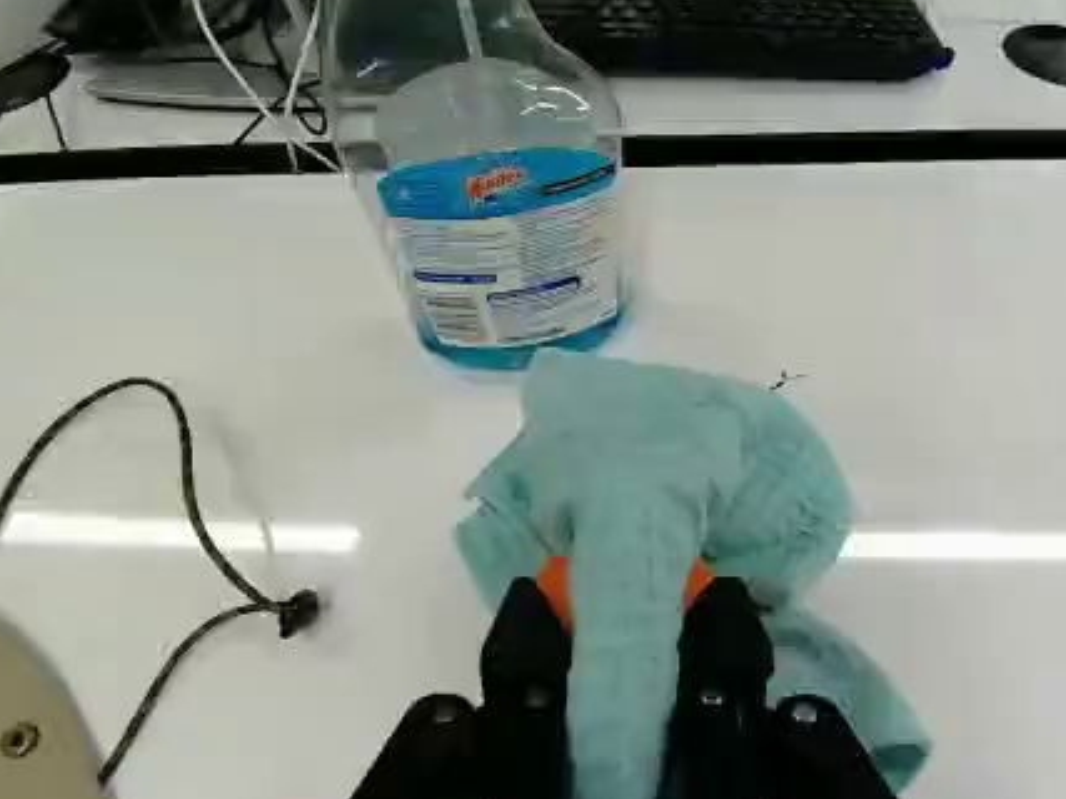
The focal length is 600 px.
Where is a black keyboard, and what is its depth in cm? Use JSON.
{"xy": [627, 23], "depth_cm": 42.3}
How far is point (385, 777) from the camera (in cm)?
11.0
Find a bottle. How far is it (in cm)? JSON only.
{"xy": [478, 136], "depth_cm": 21.1}
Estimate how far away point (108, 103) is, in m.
0.411
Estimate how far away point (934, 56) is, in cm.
42.2
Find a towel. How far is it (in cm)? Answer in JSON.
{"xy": [637, 473], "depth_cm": 13.6}
